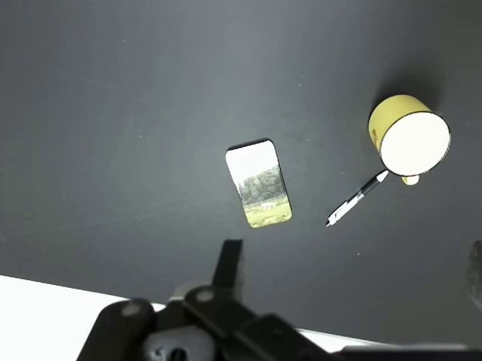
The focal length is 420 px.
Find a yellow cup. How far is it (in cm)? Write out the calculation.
Pixel: (408, 130)
Opposite edges: (377, 105), (436, 165)
Size in the image = √((436 − 377)² + (165 − 105)²) = 84 px
Actual size ≈ 11.8 cm
Distance = focal length × actual size / size in the image = 420 × 11.8 / 84 = 59.0 cm
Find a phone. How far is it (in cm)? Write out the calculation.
Pixel: (253, 167)
Opposite edges: (237, 190), (282, 178)
Size in the image = √((282 − 237)² + (190 − 178)²) = 47 px
Actual size ≈ 7.5 cm
Distance = focal length × actual size / size in the image = 420 × 7.5 / 47 = 67.0 cm
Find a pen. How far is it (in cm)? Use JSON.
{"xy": [347, 205], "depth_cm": 70.8}
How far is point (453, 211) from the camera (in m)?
0.739
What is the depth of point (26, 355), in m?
0.869
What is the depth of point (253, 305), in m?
0.830
